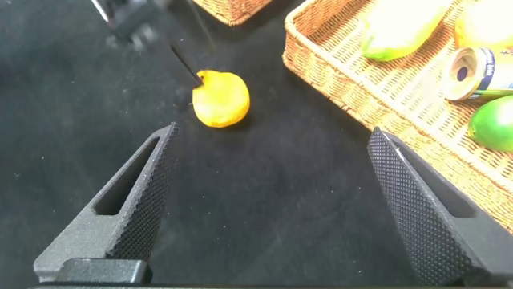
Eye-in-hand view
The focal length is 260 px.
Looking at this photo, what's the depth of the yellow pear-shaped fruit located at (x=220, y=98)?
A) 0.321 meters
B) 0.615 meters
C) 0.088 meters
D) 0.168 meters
A) 0.321 meters
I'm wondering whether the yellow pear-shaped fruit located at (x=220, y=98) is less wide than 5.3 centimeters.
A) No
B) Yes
A) No
